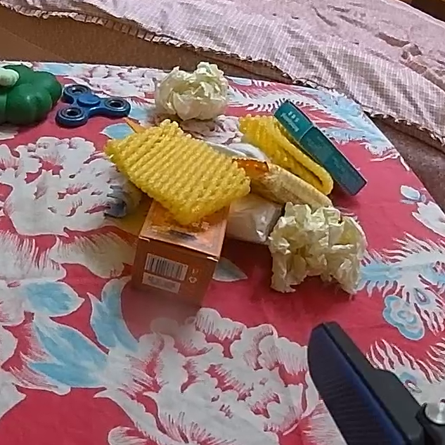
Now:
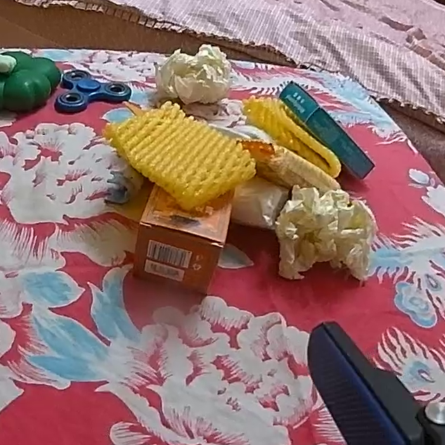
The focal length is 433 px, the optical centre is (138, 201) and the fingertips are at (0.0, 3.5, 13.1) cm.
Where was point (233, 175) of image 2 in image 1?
[228, 192]
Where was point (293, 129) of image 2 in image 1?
[287, 147]
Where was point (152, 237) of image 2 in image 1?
[150, 251]
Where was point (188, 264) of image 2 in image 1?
[184, 277]
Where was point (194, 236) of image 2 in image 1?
[190, 250]
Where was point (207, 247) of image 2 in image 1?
[203, 261]
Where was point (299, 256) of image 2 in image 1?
[290, 270]
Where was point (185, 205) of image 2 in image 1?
[182, 221]
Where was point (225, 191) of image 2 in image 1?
[220, 207]
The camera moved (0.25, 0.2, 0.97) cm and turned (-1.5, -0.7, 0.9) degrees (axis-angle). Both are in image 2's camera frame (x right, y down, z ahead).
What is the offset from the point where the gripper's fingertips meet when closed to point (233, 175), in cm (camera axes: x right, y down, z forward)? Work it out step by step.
Same point in image 1: (228, 192)
Lens distortion: small
With the camera's turn undone = (228, 192) rotated by (1.5, 0.7, -0.9) degrees = (233, 179)
Disparity in y = 179 - 175 = 4 px, too small to triangulate
Depth ~ 22.6 cm
Right of the camera = (x - centre x) * depth / focal length = (233 - 138) * 22.6 / 433 = 5.0 cm
Down from the camera = (y - centre y) * depth / focal length = (175 - 201) * 22.6 / 433 = -1.4 cm
From the fingertips = (right, down, depth) - fingertips = (5.0, -1.4, 22.6) - (0.0, 3.5, 13.1) = (5.0, -4.9, 9.5) cm
Would the fingertips close on that exact spot? no
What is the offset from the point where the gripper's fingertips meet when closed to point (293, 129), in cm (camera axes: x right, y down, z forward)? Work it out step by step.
Same point in image 1: (287, 147)
Lens distortion: too large to triangulate
Depth ~ 28.6 cm
Right of the camera ~ 10.8 cm
Down from the camera ~ -5.0 cm
From the fingertips = (right, down, depth) - fingertips = (10.8, -5.0, 28.6) - (0.0, 3.5, 13.1) = (10.8, -8.5, 15.5) cm
Would the fingertips close on that exact spot? no
